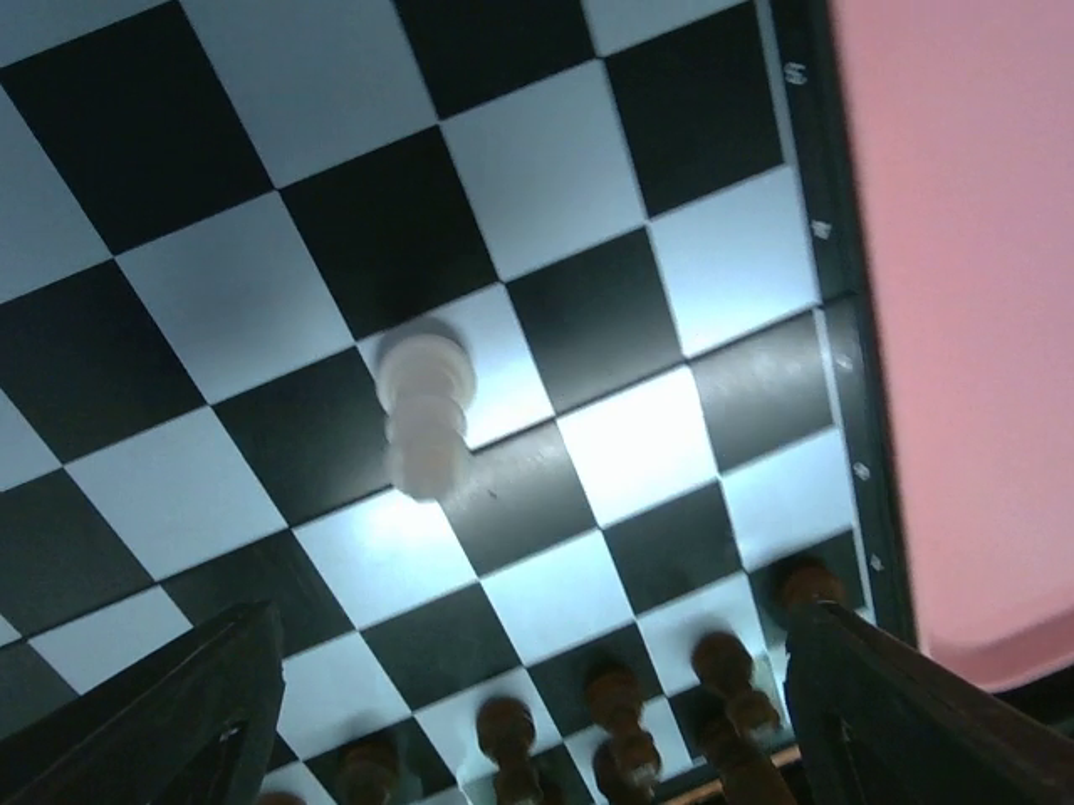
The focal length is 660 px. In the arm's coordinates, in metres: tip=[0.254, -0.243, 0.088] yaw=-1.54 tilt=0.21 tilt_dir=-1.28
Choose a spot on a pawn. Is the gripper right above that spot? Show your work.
Pawn: at (722, 661)
Spot straight below the gripper: (484, 469)
Error right in the picture ≈ 0.063 m
Error up in the picture ≈ -0.063 m
Picture right, in the arm's axes = (cos(yaw), sin(yaw)) = (cos(-1.54), sin(-1.54)) = (0.031, -1.000)
Picture up, in the arm's axes = (-sin(yaw), cos(yaw)) = (1.000, 0.031)
Move = error right * picture right + error up * picture up = 0.063 * (0.031, -1.000) + (-0.063) * (1.000, 0.031) = (-0.061, -0.065) m
Goal = tip + move = (0.254, -0.243) + (-0.061, -0.065) = (0.193, -0.308) m
Length of the move = sqrt((-0.061)^2 + (-0.065)^2) = 0.089 m
Lined up (within 0.02 m)? 0.089 >= 0.02, so no
